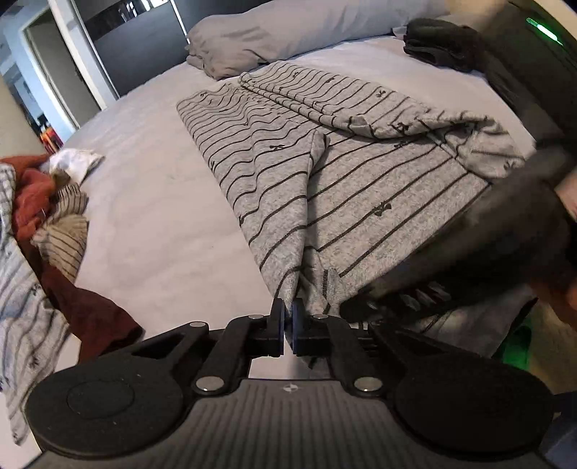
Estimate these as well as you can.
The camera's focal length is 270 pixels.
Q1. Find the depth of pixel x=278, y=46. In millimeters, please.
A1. 620 millimeters

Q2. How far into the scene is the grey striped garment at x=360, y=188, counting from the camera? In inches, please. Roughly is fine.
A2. 10 inches

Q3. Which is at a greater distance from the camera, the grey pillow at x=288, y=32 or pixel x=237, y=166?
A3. The grey pillow at x=288, y=32

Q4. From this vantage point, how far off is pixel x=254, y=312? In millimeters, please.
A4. 201 millimeters

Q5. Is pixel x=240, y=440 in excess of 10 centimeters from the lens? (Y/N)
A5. N

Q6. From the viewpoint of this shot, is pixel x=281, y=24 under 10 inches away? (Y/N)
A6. N

